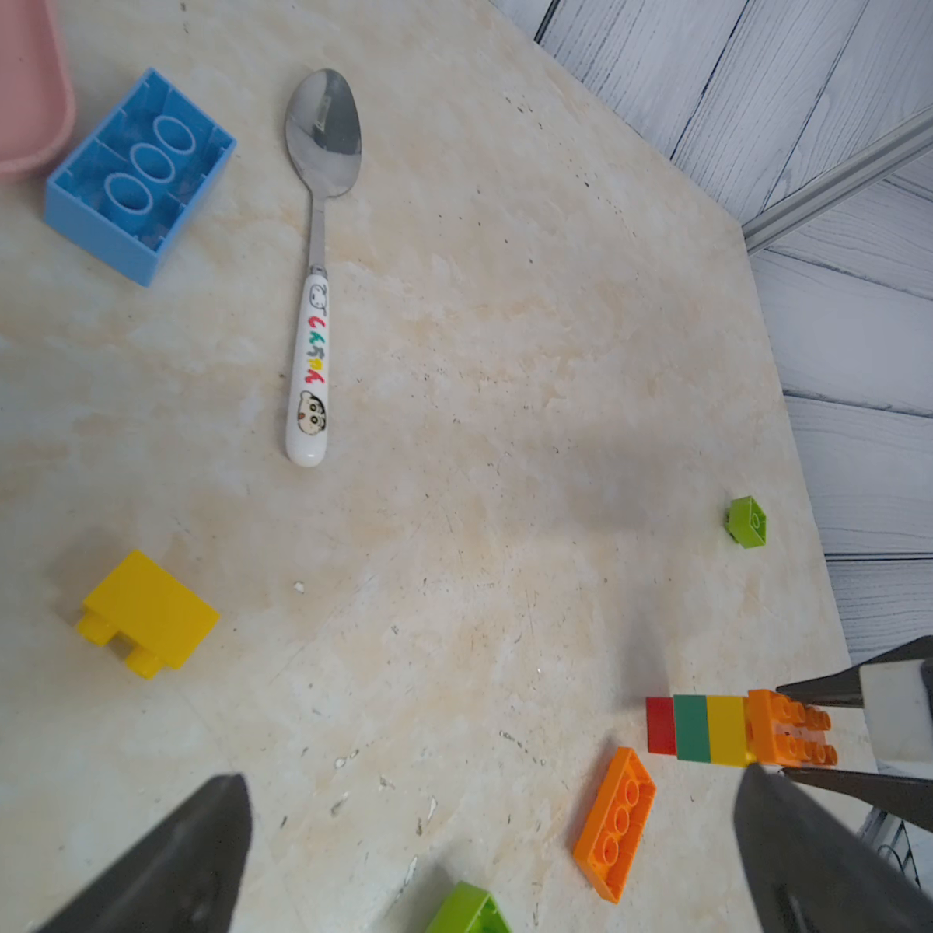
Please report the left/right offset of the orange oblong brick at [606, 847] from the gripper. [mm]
right by 63 mm
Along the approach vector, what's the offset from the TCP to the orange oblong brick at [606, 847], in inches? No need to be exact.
around 4 in
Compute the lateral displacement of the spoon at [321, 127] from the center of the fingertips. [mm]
left by 75 mm
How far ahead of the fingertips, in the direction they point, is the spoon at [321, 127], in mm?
around 227 mm
